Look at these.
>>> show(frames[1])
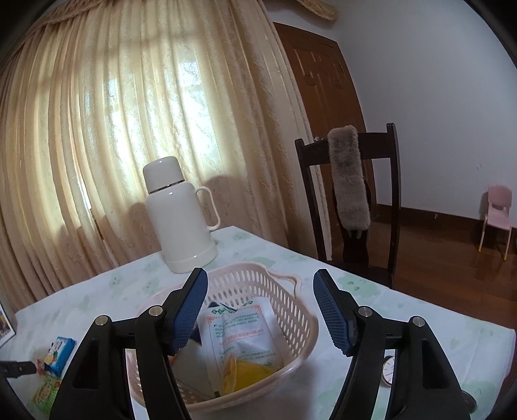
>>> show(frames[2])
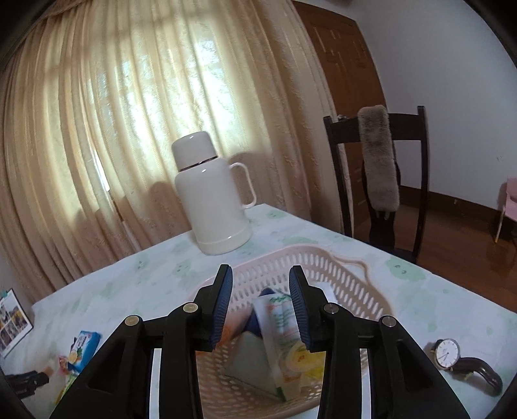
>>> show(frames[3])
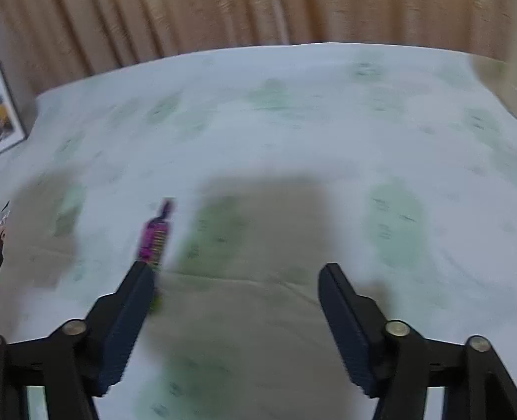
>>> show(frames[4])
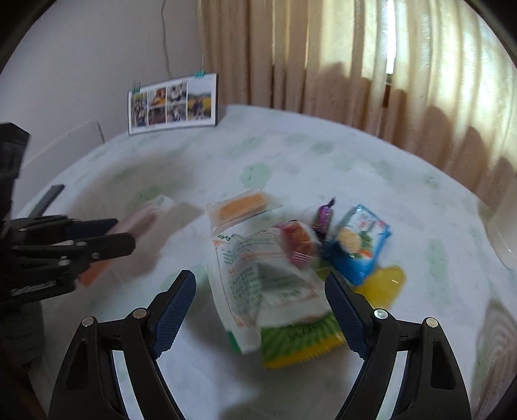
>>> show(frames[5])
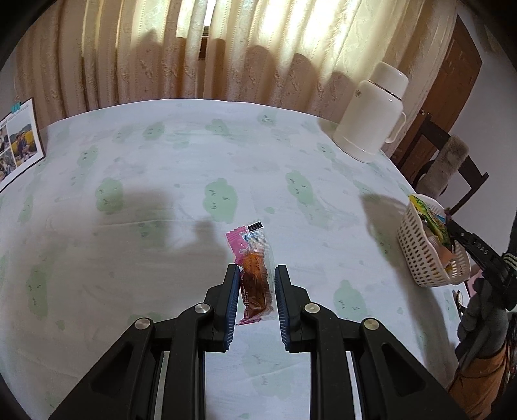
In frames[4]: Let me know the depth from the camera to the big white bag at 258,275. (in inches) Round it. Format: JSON {"estimate_in": 5}
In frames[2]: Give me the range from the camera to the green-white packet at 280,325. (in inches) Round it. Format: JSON {"estimate_in": 6}
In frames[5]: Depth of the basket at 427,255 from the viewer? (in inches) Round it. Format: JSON {"estimate_in": 8}
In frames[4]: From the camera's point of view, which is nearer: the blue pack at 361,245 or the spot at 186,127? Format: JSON {"estimate": "blue pack at 361,245"}
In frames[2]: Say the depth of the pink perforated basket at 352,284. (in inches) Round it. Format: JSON {"estimate_in": 6}
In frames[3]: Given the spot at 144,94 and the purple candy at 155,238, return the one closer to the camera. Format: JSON {"estimate": "purple candy at 155,238"}
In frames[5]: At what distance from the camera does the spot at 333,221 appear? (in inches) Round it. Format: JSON {"estimate_in": 10}
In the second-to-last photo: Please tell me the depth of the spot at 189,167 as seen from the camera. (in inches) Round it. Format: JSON {"estimate_in": 12}
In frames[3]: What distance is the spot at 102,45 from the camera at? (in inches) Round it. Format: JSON {"estimate_in": 30}
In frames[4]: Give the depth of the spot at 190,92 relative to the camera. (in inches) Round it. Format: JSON {"estimate_in": 16}
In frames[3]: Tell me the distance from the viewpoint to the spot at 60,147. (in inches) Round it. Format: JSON {"estimate_in": 13}
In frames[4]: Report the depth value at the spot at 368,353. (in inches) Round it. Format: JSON {"estimate_in": 2}
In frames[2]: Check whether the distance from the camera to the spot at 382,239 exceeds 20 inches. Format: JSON {"estimate": true}
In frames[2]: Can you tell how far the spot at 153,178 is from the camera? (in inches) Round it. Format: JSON {"estimate_in": 33}
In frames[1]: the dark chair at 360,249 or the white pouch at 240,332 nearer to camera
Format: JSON {"estimate": "white pouch"}
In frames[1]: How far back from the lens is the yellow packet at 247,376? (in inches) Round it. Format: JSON {"estimate_in": 4}
